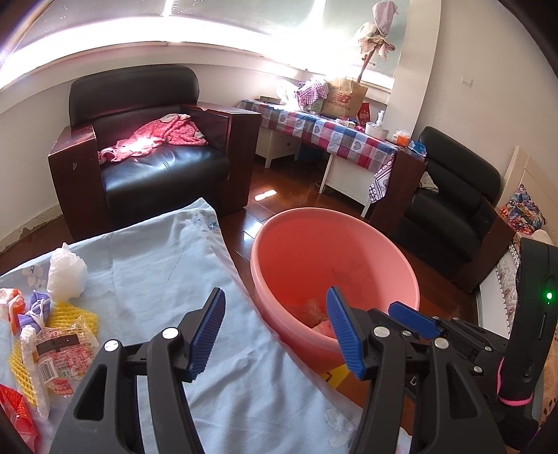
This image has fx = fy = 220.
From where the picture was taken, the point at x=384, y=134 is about 1.24 meters away.
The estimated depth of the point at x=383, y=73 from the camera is 1.29 meters.
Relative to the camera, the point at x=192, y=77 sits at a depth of 0.98 meters.
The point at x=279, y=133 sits 1.62 meters from the camera.
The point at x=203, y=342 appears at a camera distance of 0.08 meters.
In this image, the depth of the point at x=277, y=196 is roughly 1.40 meters.
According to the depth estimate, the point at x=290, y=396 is 0.15 meters from the camera.
